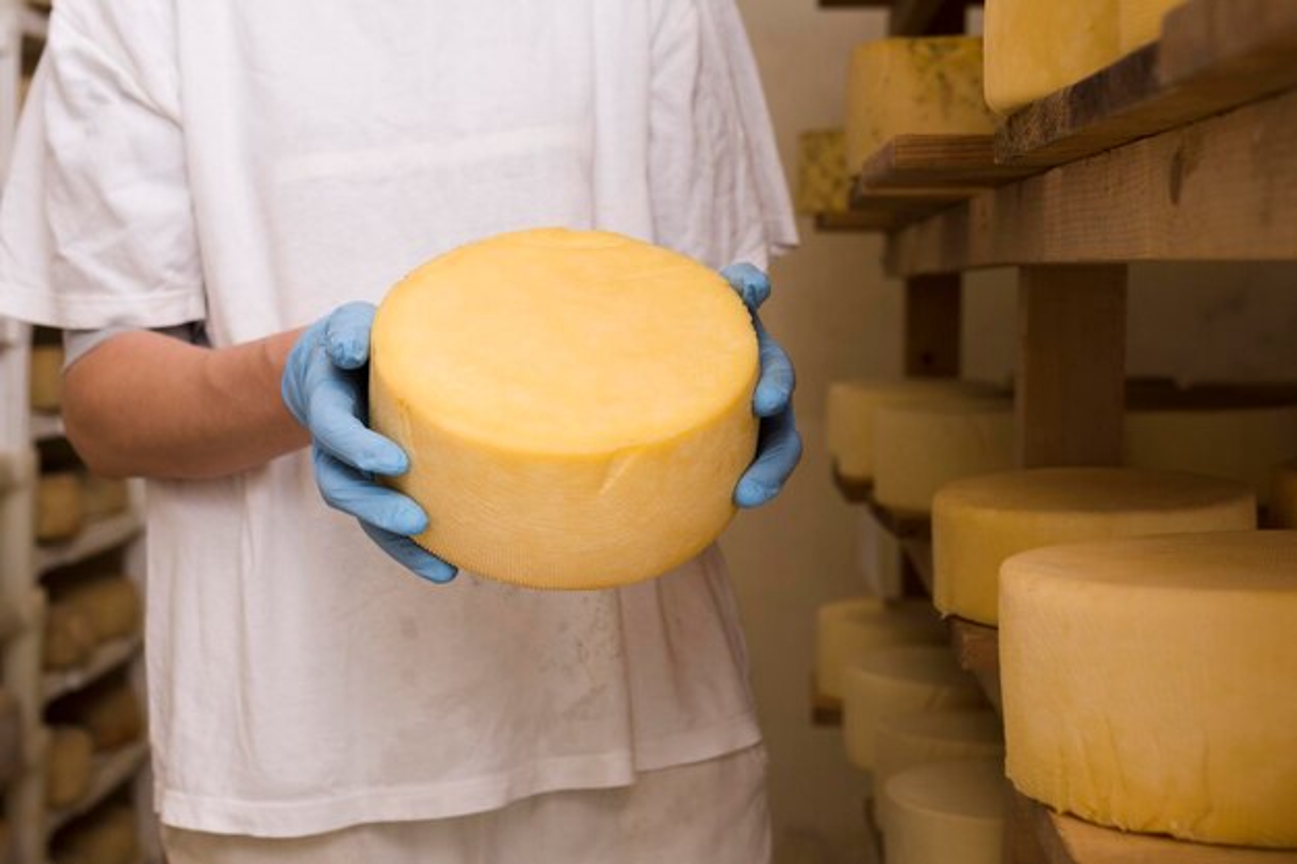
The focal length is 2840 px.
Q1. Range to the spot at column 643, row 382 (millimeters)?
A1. 1691 millimeters.

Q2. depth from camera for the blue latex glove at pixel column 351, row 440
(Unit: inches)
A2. 65.9 inches.

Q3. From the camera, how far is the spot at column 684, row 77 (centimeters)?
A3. 203.8 centimeters.

